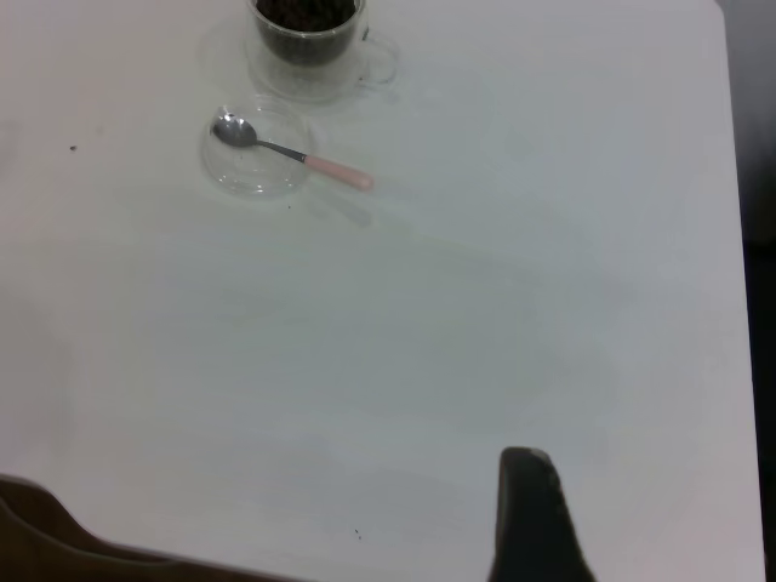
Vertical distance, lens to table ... 46 centimetres.
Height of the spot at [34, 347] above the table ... 0 centimetres.
